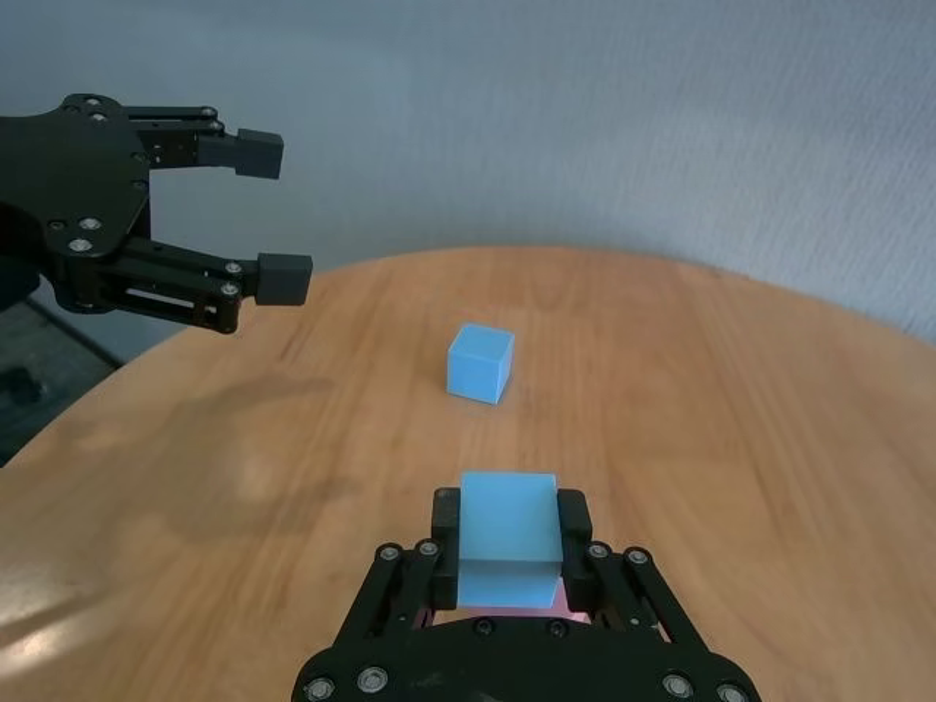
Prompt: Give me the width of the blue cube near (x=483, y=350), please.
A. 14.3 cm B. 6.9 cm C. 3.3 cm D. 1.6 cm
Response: C

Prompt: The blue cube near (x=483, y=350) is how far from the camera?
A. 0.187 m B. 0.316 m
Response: B

